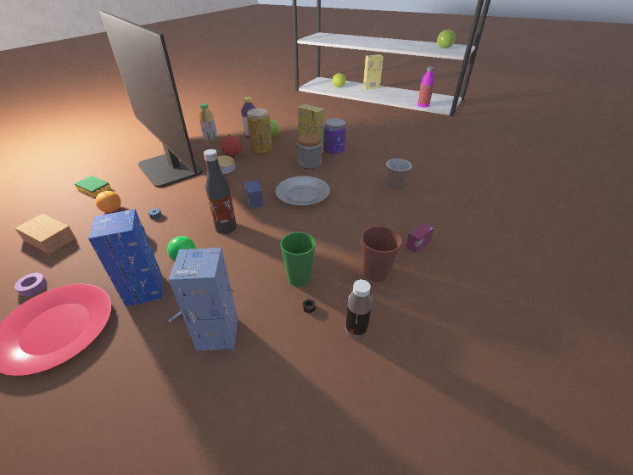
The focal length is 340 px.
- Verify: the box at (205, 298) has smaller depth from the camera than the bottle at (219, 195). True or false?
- true
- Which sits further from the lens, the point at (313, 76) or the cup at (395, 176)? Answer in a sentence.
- It would be the point at (313, 76).
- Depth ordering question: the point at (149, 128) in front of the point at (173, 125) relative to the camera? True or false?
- false
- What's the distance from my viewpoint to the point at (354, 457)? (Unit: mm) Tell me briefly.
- 529 millimeters or so.
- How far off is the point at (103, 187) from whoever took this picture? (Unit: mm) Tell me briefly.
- Approximately 1088 millimeters.
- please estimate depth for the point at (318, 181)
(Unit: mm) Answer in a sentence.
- That's 1125 millimeters.
